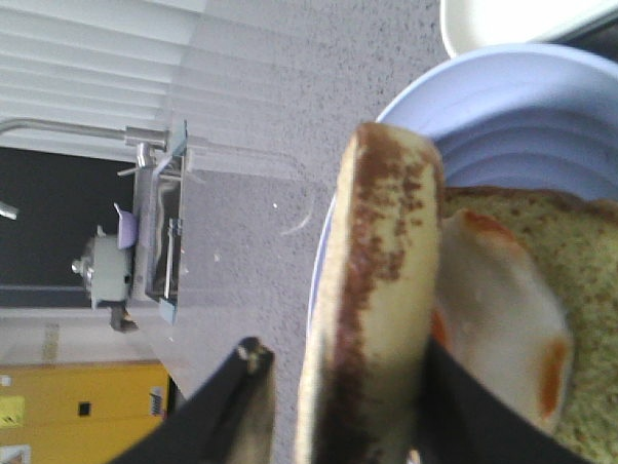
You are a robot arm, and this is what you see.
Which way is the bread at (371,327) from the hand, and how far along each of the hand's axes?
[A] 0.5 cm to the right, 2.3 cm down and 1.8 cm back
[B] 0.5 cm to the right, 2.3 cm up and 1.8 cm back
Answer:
[B] 0.5 cm to the right, 2.3 cm up and 1.8 cm back
